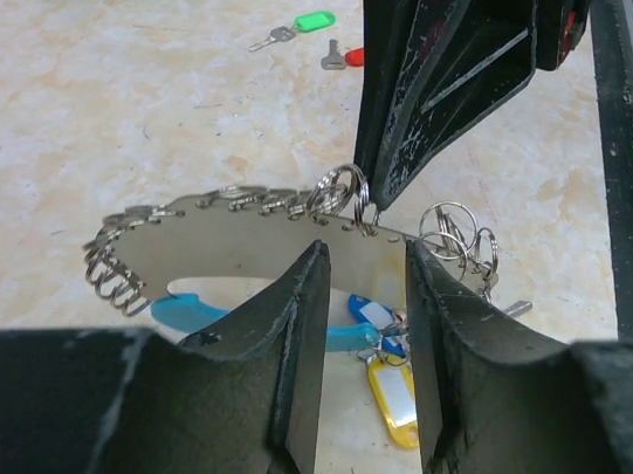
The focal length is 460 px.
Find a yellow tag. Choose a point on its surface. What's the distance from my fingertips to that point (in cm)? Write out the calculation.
Where the fingertips would meet: pixel (368, 252), depth ≈ 14.9 cm
Yellow tag: pixel (391, 383), depth ≈ 24.4 cm
Ahead = object depth - fingertip depth = 24.4 - 14.9 = 9.5 cm
Right of the fingertips ≈ 1.3 cm
Down from the fingertips ≈ 8.2 cm
Distance = sqrt(ahead^2 + right^2 + down^2) = sqrt(9.5^2 + 1.3^2 + 8.2^2) = 12.6 cm
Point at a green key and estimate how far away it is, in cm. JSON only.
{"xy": [316, 20], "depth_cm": 48.7}
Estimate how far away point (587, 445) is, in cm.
3.1
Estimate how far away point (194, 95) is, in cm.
40.1
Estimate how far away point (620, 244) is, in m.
0.33
